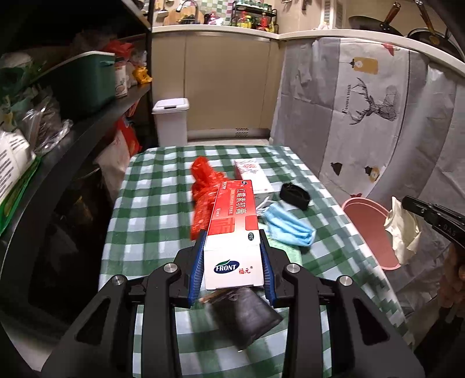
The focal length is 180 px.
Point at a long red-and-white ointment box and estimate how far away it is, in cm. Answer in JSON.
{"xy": [234, 230], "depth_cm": 11.1}
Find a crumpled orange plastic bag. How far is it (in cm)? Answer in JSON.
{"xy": [202, 186], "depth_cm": 29.7}
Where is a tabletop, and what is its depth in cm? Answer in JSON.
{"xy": [151, 203], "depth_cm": 32.3}
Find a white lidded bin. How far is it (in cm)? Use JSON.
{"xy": [171, 122], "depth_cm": 85.4}
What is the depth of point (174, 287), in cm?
6.7
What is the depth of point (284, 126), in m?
1.037
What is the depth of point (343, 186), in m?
0.652
